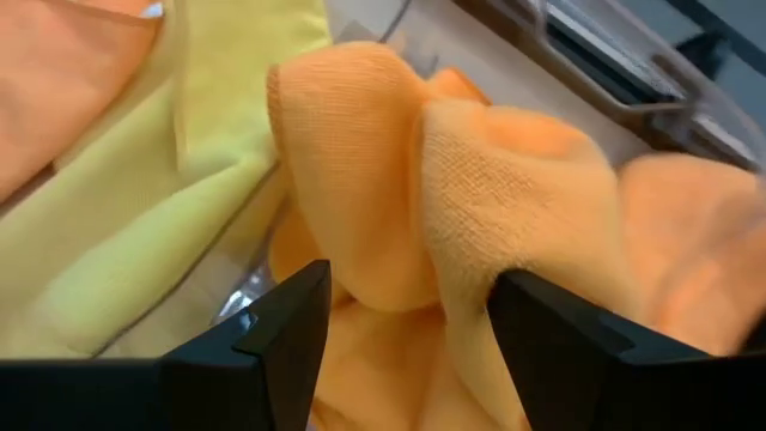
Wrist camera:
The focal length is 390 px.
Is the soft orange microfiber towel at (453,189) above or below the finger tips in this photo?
above

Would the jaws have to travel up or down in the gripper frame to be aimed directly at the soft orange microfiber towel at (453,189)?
up

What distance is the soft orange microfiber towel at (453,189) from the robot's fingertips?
2.8 centimetres

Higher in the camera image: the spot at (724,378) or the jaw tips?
the jaw tips

